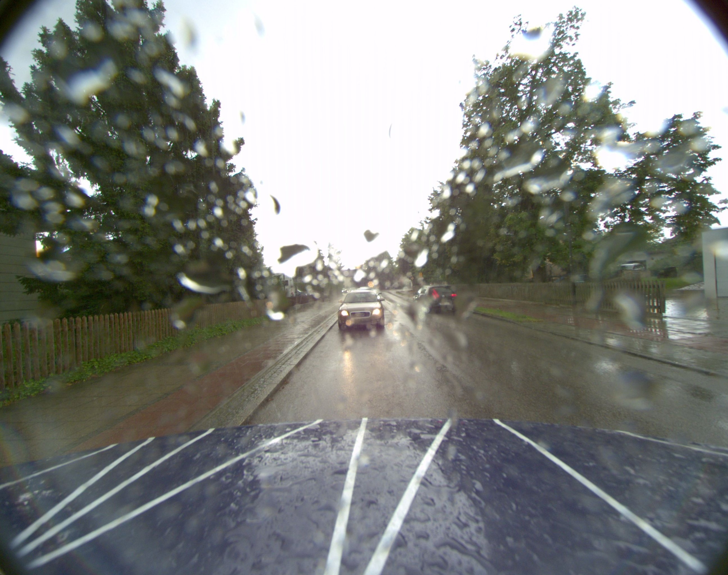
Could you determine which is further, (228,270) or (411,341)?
(228,270)

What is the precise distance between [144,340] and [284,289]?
9906mm

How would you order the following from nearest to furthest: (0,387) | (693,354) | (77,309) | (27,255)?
(0,387) < (693,354) < (27,255) < (77,309)

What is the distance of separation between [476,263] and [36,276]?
2249 centimetres

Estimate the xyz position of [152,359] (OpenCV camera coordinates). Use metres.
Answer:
(-4.80, 1.56, 5.77)

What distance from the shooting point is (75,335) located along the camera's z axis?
4422mm

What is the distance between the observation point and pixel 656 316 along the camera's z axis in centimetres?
772

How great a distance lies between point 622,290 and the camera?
340 inches

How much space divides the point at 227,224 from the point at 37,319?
656cm

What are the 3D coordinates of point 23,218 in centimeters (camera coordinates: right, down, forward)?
(-717, -150, 536)

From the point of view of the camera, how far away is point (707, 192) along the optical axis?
1190 cm

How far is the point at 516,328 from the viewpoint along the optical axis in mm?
8780

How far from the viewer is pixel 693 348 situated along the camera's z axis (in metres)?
5.29

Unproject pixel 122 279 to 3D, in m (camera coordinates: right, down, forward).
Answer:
(-6.08, -0.28, 6.38)

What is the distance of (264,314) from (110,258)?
727 centimetres

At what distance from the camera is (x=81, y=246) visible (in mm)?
5689

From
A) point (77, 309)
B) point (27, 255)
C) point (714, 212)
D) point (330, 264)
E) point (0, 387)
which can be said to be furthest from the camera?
point (330, 264)

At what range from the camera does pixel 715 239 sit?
961 cm

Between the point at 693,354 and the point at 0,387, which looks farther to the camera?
the point at 693,354

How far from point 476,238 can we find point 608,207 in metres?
6.99

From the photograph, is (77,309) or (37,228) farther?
(77,309)

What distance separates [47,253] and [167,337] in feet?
16.0

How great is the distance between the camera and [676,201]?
11.8 meters
